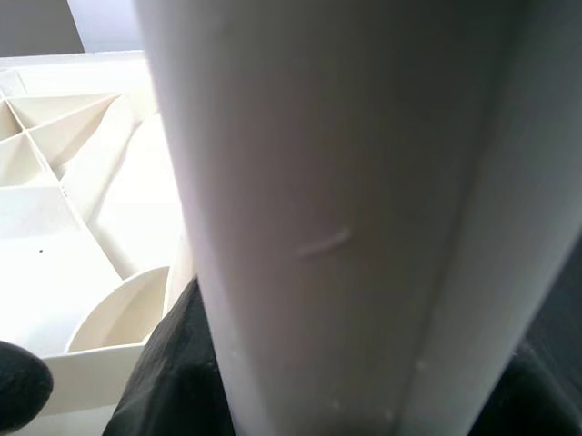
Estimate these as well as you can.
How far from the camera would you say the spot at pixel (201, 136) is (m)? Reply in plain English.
The camera sees the spot at pixel (201, 136) at a depth of 0.053 m.

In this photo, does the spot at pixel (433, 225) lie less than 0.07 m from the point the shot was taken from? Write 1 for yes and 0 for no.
1

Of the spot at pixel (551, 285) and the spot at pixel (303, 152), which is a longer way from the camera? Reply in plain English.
When the spot at pixel (551, 285) and the spot at pixel (303, 152) are compared by camera distance, the farther is the spot at pixel (551, 285).

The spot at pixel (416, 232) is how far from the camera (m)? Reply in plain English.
From the lens, the spot at pixel (416, 232) is about 0.051 m away.

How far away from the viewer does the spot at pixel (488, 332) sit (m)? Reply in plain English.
From the viewpoint of this photo, the spot at pixel (488, 332) is 0.062 m away.

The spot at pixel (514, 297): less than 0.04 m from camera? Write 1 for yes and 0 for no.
0

